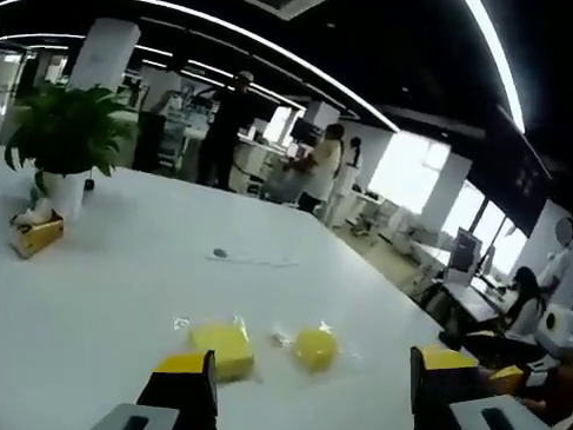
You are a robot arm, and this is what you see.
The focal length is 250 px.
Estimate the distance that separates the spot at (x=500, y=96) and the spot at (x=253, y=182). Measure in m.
4.34 meters
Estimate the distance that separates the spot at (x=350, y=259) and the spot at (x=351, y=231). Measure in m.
4.04 meters
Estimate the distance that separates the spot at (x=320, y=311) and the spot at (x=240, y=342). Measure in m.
0.29 meters
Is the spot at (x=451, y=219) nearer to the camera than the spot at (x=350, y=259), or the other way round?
The spot at (x=350, y=259)
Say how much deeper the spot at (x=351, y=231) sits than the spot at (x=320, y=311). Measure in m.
4.35 meters
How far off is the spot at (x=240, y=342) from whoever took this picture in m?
0.35 meters
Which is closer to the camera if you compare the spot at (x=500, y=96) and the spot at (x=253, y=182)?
The spot at (x=500, y=96)
